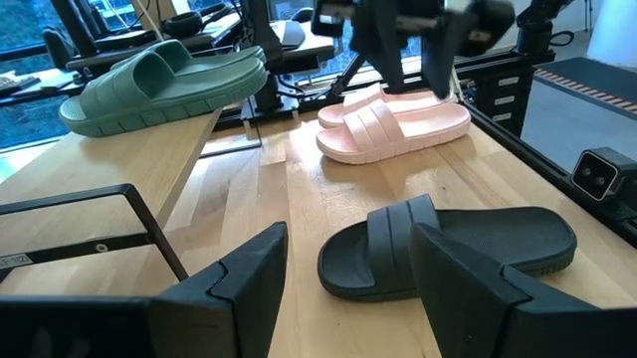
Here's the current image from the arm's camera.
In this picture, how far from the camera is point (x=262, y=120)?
approx. 717 mm
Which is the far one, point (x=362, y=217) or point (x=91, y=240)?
point (x=362, y=217)
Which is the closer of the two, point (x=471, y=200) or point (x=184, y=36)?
point (x=471, y=200)
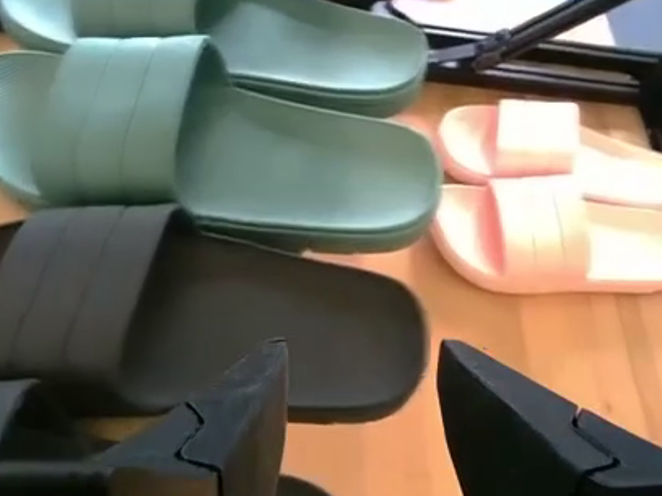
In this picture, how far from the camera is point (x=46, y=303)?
approx. 201 mm
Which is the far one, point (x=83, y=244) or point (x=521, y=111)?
point (x=521, y=111)
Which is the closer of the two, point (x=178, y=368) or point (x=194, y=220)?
point (x=178, y=368)
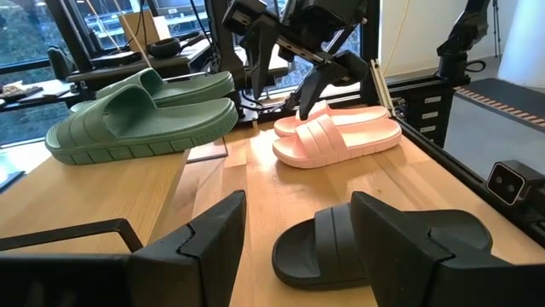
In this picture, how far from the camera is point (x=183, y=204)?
approx. 487 mm
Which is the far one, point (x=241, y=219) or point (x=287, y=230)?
point (x=287, y=230)
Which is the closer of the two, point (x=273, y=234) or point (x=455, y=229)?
point (x=455, y=229)
